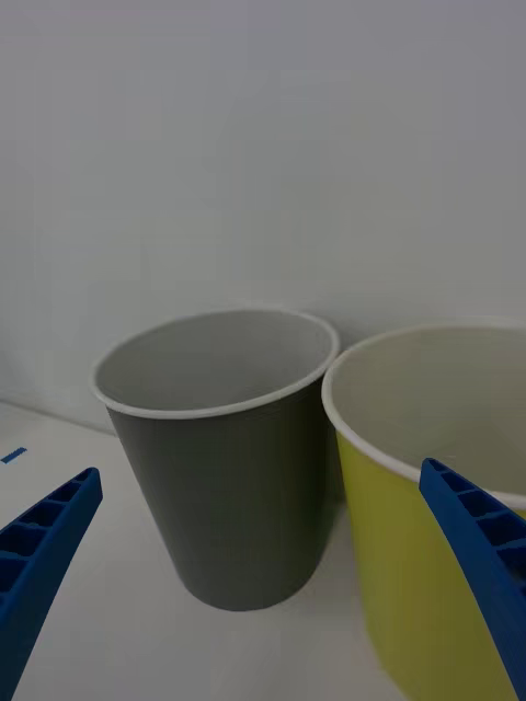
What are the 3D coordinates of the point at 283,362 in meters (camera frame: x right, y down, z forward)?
(0.023, 0.008, 0.410)

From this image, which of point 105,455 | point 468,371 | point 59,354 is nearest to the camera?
point 468,371

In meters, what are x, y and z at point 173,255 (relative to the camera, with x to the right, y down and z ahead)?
(-0.095, -0.109, 0.481)

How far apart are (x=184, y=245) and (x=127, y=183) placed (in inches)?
3.83

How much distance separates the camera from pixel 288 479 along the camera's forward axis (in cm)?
33.0

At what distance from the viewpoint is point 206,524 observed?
13.11 inches

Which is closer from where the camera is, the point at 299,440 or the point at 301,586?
the point at 299,440

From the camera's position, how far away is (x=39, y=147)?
1.701 ft

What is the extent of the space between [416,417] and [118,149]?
0.406m

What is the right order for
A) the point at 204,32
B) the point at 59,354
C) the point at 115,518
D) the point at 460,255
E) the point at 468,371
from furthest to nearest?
the point at 59,354, the point at 115,518, the point at 204,32, the point at 460,255, the point at 468,371

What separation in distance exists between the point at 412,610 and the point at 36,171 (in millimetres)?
608

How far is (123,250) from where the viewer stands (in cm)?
51.5

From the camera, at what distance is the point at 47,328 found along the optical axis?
66.6 centimetres

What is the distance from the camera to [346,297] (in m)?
0.402

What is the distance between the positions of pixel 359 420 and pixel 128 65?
1.315ft

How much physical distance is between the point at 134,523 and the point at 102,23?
521mm

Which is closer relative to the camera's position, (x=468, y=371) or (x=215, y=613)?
(x=468, y=371)

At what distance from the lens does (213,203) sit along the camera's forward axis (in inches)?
16.99

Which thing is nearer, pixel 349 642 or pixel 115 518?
pixel 349 642

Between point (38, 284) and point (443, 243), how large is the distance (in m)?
0.554

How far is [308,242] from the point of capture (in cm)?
39.9

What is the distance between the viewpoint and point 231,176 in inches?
16.13

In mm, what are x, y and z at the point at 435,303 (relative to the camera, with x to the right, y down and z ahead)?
(150, -42, 365)
